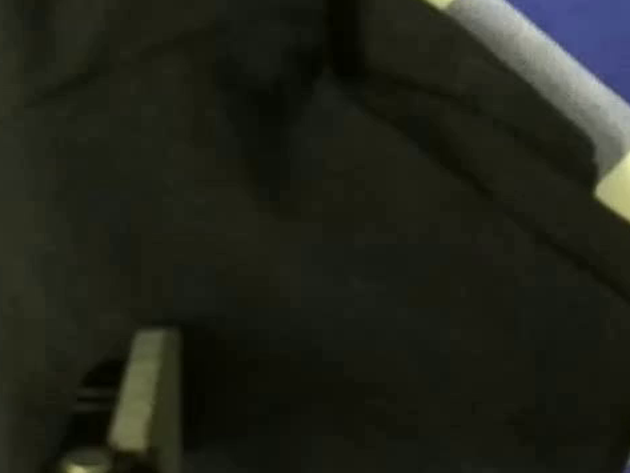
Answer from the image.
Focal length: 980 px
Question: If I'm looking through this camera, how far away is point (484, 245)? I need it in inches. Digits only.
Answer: 6.2

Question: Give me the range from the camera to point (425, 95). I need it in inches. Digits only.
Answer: 6.4

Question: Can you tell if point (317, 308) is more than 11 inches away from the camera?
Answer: No

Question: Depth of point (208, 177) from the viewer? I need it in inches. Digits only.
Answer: 6.1

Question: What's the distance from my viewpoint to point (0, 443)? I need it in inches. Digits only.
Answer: 6.4

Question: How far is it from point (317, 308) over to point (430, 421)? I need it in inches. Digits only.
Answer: 1.0

